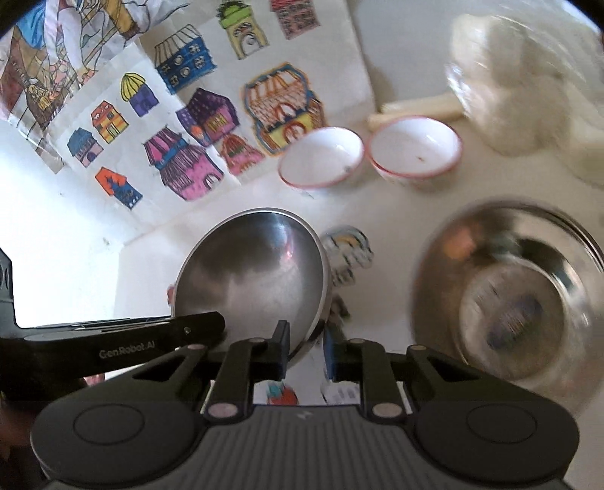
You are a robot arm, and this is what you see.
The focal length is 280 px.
pixel [101, 94] depth value	20.5cm
distant one of pixel [386, 320], pixel [108, 144]	pixel [108, 144]
camera-to-pixel [337, 248] distance	25.2cm
distance from camera to pixel [333, 221]	26.7cm
distance pixel [333, 221] to pixel [101, 94]	29.8cm
closer: pixel [356, 93] or pixel [135, 217]	pixel [356, 93]
pixel [337, 248] ↔ pixel [386, 320] distance	8.1cm
